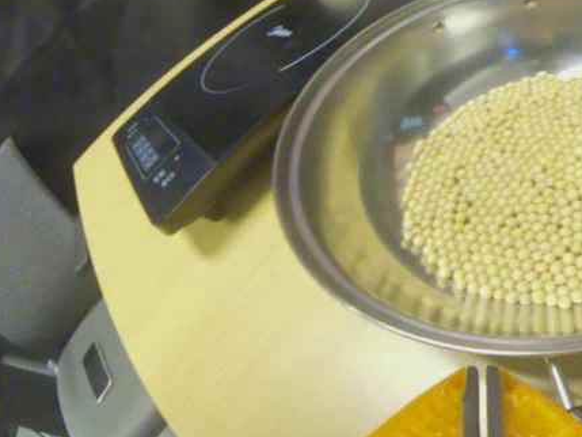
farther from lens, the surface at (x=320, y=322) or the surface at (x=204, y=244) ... The surface at (x=204, y=244).
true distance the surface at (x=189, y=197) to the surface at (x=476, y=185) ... 18.5 centimetres.
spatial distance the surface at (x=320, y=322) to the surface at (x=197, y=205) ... 12.6 centimetres.
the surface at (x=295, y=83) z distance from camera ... 30.7 centimetres.
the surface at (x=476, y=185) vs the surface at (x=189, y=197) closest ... The surface at (x=476, y=185).
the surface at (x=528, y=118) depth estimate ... 21.4 centimetres.
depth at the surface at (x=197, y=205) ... 29.9 centimetres.
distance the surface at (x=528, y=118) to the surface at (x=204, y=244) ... 24.9 centimetres.
